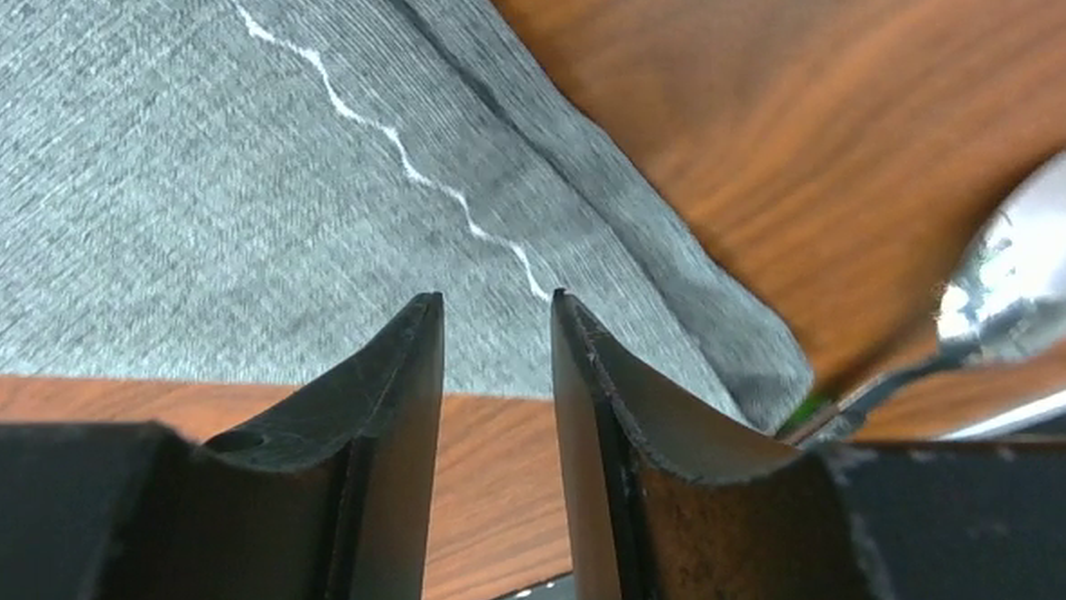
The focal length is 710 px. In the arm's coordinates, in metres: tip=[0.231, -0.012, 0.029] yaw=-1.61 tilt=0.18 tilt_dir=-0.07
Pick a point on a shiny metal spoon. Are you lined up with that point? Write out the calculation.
Shiny metal spoon: at (1003, 300)
Going straight down, the gripper lands at: (495, 254)
Gap right in the picture ~ 0.121 m
Gap up in the picture ~ -0.012 m
Picture right, in the arm's axes = (cos(yaw), sin(yaw)) = (cos(-1.61), sin(-1.61)) = (-0.039, -0.999)
Picture up, in the arm's axes = (-sin(yaw), cos(yaw)) = (0.999, -0.039)
Move = gap right * picture right + gap up * picture up = 0.121 * (-0.039, -0.999) + (-0.012) * (0.999, -0.039) = (-0.017, -0.120) m
Target = tip + move = (0.231, -0.012) + (-0.017, -0.120) = (0.214, -0.132) m
Length of the move = sqrt((-0.017)**2 + (-0.120)**2) = 0.121 m
Lined up (within 0.02 m)? 0.121 >= 0.02, so no
